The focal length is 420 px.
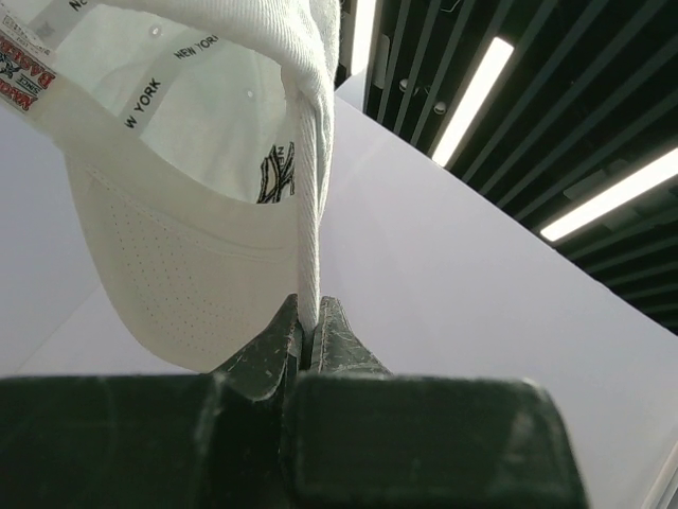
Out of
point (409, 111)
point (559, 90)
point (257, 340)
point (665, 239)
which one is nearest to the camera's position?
point (257, 340)

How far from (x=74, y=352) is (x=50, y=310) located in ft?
0.310

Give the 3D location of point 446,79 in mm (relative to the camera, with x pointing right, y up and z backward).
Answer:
(659, 1025, -2363)

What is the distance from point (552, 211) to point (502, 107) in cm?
79.9

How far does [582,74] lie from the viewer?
1.809m

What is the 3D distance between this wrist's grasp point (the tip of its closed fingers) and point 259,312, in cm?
5.6

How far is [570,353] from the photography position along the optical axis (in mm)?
778

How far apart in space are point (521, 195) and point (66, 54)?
2902 millimetres

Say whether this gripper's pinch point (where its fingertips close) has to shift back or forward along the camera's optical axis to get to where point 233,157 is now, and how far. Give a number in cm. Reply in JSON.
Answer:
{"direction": "forward", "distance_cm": 5.8}

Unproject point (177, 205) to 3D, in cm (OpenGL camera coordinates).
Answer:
(-7.6, 2.7, -20.6)

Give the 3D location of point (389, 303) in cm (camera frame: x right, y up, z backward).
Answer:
(11.2, -8.6, -79.8)

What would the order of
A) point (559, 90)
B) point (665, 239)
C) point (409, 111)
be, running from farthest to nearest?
point (409, 111) → point (665, 239) → point (559, 90)

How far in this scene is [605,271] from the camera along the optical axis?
2.799 m

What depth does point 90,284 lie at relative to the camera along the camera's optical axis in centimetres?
79.4

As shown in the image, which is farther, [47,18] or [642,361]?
[642,361]

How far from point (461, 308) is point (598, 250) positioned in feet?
7.790

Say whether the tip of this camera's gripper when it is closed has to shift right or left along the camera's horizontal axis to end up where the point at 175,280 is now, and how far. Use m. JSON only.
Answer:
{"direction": "left", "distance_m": 0.074}

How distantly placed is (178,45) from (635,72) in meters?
2.037

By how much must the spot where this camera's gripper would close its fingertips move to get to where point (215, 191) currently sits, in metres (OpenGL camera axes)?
(-0.052, 0.050, -0.056)

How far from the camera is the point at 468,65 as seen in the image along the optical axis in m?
2.243

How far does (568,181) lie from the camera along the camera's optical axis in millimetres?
2337

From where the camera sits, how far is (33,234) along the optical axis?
60.8cm

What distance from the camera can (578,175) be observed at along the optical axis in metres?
2.261

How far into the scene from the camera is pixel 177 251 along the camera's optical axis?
0.209 m

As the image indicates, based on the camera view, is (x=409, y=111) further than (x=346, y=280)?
Yes

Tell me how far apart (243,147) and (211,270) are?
6.3 centimetres

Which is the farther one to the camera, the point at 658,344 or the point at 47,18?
the point at 658,344
